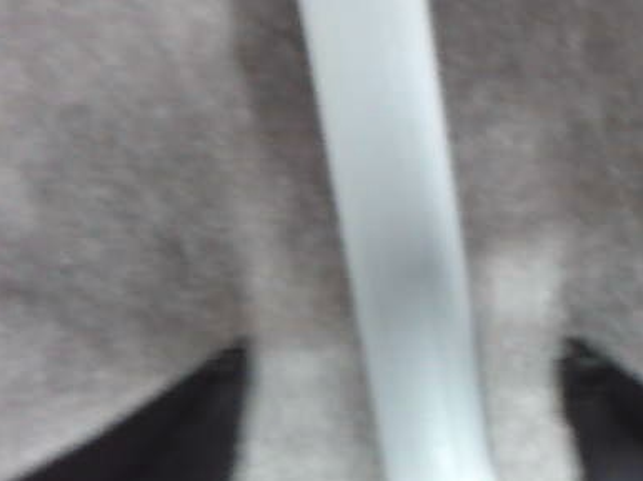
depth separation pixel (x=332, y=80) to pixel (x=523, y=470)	0.9 inches
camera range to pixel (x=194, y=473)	4.2 inches
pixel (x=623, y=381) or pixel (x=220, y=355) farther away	pixel (x=220, y=355)
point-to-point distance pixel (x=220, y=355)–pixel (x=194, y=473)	1.0 inches
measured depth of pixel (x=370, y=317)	4.8 inches
